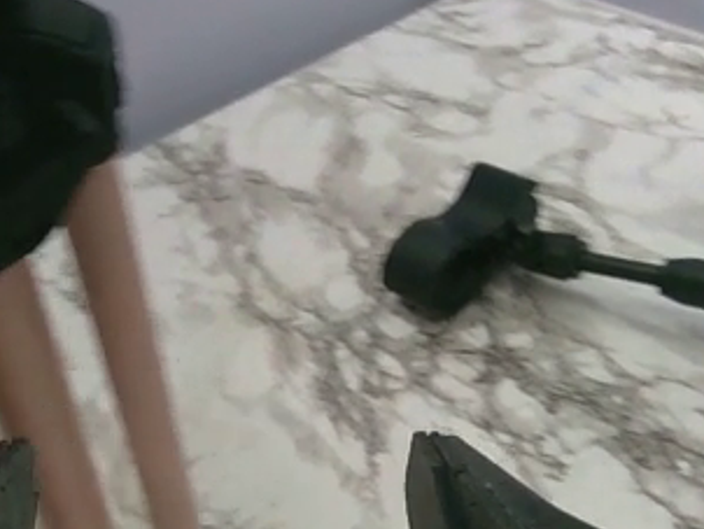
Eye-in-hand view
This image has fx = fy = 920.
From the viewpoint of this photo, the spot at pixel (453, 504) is 12.5 cm away.
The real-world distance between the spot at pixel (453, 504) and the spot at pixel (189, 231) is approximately 52.2 cm.
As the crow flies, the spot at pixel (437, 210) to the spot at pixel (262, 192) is 12.7 cm.
